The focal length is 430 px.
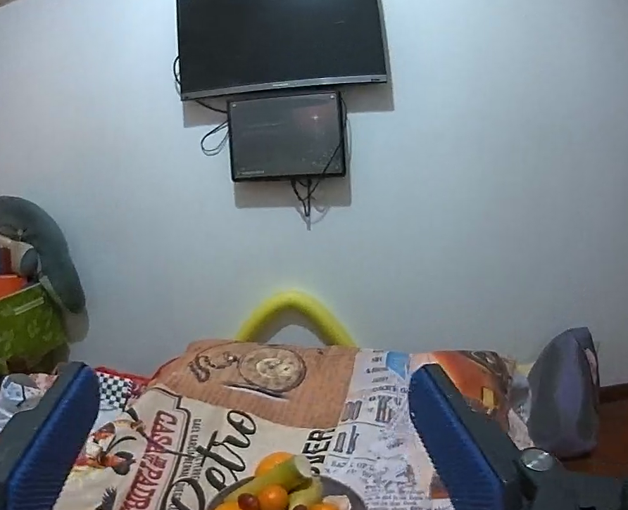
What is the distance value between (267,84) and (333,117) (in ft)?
0.83

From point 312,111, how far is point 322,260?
52.3 centimetres

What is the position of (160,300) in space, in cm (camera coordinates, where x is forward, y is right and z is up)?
(164.6, -60.4, -18.3)

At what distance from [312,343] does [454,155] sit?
855 mm

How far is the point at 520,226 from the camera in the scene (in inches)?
57.61

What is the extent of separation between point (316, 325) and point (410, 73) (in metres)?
0.96

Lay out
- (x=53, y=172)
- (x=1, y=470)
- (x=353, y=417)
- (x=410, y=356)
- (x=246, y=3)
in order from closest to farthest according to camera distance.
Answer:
(x=1, y=470) → (x=353, y=417) → (x=410, y=356) → (x=246, y=3) → (x=53, y=172)

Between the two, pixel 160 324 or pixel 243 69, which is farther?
pixel 160 324

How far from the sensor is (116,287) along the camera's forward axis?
1655 millimetres

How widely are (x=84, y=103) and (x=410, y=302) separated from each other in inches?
59.51

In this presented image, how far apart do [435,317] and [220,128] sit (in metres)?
1.04

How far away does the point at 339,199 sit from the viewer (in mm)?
1514

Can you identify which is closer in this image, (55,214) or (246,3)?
(246,3)

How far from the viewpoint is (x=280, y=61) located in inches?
54.10

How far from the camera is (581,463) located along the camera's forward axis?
1.22 metres

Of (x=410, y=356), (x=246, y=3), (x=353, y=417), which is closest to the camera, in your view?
(x=353, y=417)

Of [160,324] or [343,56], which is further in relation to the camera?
[160,324]

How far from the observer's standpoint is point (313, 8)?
133.3 centimetres

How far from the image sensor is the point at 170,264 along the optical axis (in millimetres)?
1616

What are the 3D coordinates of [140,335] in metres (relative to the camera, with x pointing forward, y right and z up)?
(1.681, -0.712, -0.336)

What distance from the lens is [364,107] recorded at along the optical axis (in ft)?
4.75

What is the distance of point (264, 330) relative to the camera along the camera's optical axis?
1.60 m

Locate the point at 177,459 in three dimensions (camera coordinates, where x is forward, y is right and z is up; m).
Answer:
(0.577, -0.195, -0.307)
